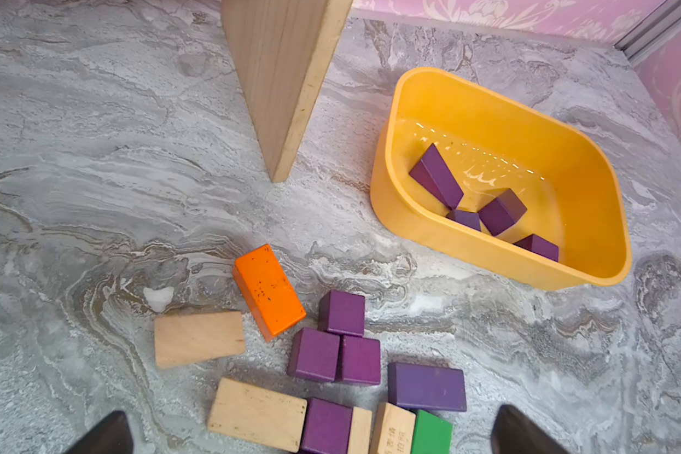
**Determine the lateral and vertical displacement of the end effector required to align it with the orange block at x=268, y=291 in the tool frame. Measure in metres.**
Aligning the claw with the orange block at x=268, y=291 in the gripper frame takes 0.033 m to the left and 0.080 m down.

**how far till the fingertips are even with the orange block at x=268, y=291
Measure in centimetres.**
Moving straight along its axis, the tool tip reaches the level of the orange block at x=268, y=291 after 15.5 cm.

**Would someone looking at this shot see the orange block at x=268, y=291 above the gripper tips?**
Yes.

